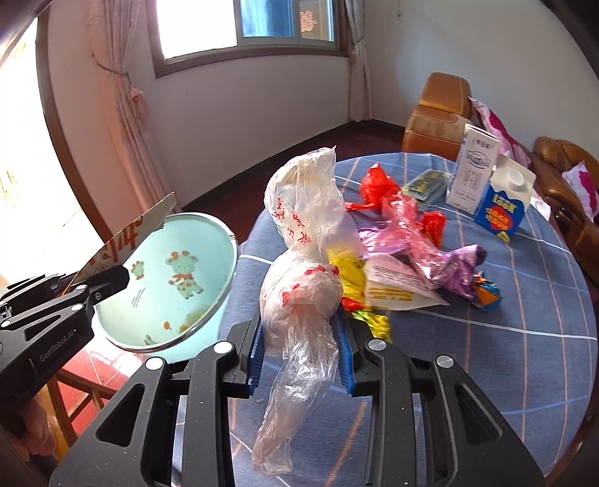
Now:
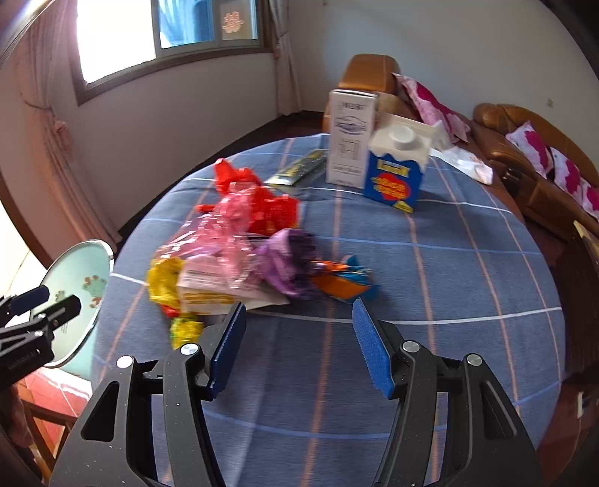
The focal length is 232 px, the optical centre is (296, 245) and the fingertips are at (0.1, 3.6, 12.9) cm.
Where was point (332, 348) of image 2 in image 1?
[471, 344]
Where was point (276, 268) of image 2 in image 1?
[460, 274]
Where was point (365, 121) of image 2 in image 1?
[490, 159]
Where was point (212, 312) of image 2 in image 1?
[389, 308]
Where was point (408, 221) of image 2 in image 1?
[508, 250]
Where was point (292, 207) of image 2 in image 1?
[442, 223]
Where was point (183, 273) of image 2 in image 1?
[369, 268]
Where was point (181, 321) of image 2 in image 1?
[368, 314]
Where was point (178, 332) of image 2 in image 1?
[373, 325]
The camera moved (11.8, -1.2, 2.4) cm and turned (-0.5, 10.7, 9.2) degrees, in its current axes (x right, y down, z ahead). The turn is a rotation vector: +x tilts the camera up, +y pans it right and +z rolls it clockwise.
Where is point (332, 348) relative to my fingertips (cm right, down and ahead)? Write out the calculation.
Same point in image 1: (471, 344)
Lens distortion: too large to triangulate
Depth by eye: about 16.2 cm
Right of the camera: about 2.8 cm
Down from the camera: about 7.8 cm
From the fingertips = (right, down, depth) - fingertips = (2.8, 7.8, 16.2) - (0.1, 3.6, 12.9) = (2.7, 4.2, 3.3) cm
Between the fingers? no
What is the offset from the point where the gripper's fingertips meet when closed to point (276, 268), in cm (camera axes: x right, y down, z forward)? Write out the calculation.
Same point in image 1: (460, 274)
Lens distortion: too large to triangulate
Depth by eye: about 15.3 cm
Right of the camera = (x - centre x) * depth / focal length = (276 - 296) * 15.3 / 232 = -1.3 cm
Down from the camera = (y - centre y) * depth / focal length = (268 - 245) * 15.3 / 232 = 1.5 cm
From the fingertips = (right, down, depth) - fingertips = (-1.3, 1.5, 15.3) - (0.1, 3.6, 12.9) = (-1.4, -2.1, 2.4) cm
Between the fingers? no
